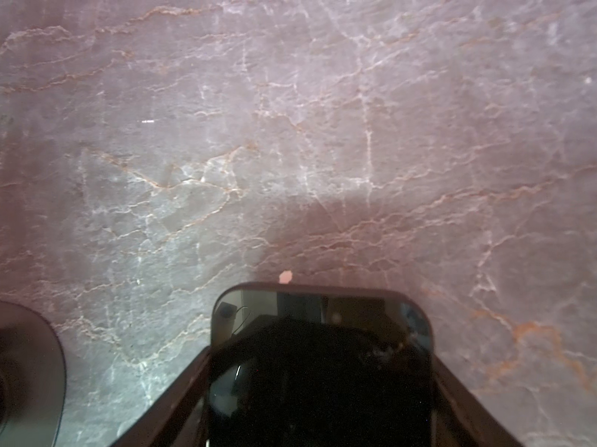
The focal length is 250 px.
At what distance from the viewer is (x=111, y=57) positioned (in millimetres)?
133

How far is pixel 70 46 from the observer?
5.42 inches

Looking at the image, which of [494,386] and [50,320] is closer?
[494,386]

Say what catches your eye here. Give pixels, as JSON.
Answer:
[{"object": "black phone", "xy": [319, 379]}]

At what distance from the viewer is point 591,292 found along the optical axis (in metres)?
0.090

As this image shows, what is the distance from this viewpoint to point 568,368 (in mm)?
89

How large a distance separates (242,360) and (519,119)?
140mm

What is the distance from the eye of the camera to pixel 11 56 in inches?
5.60

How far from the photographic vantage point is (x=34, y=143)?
133 millimetres

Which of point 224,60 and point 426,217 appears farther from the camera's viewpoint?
point 224,60

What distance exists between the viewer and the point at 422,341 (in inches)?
3.03

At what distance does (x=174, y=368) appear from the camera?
109 mm

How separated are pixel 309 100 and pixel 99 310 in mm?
129

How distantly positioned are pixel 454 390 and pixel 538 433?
0.053 m

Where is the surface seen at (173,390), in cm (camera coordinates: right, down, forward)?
(-3.6, 4.5, 7.5)

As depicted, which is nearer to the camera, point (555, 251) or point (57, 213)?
point (555, 251)

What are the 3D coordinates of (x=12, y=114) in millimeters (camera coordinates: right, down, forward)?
(-150, -54, 137)

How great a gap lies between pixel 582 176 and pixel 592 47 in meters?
0.055
